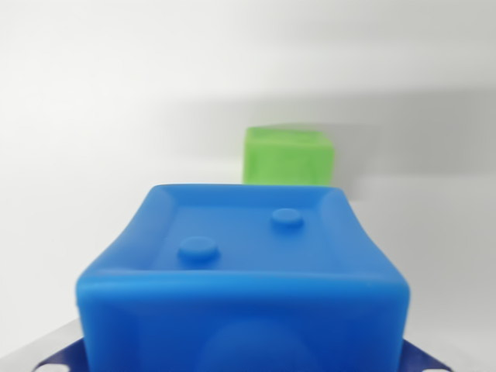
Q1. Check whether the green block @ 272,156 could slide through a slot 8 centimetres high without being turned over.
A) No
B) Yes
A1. B

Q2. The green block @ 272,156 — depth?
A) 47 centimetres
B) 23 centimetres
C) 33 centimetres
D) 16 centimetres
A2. B

